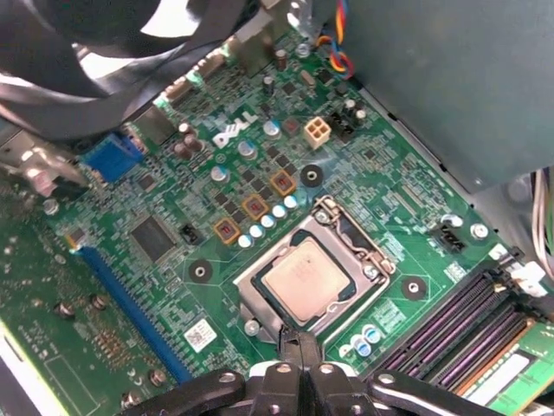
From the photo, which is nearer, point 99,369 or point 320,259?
point 99,369

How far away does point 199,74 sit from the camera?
18.4cm

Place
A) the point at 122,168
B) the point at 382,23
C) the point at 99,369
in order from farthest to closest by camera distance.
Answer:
1. the point at 122,168
2. the point at 382,23
3. the point at 99,369

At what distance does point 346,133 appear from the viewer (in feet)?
0.571

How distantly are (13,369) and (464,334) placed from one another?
175 millimetres

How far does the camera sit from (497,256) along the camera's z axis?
0.167 meters

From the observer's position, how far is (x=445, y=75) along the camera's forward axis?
0.137 meters

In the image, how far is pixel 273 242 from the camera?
171mm

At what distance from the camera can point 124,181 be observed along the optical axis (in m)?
0.181

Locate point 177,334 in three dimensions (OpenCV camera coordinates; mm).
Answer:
(-49, 61, 168)

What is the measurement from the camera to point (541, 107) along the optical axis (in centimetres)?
11.2

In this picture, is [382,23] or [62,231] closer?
[382,23]

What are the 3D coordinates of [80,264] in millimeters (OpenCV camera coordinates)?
(-91, 24, 158)

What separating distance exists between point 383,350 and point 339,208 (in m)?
0.071

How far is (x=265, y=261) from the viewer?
0.168 m

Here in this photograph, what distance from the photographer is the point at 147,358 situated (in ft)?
0.486

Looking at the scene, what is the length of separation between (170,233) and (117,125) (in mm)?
65

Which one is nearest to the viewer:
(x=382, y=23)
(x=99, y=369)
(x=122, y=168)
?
(x=99, y=369)

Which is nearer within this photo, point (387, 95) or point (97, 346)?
point (97, 346)

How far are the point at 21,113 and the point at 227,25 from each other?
7.7cm

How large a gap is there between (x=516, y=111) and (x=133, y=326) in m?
0.180

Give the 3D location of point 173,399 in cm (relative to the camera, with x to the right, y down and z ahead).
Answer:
(-2.7, 4.8, 8.8)

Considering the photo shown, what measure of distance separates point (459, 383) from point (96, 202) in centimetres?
19.7
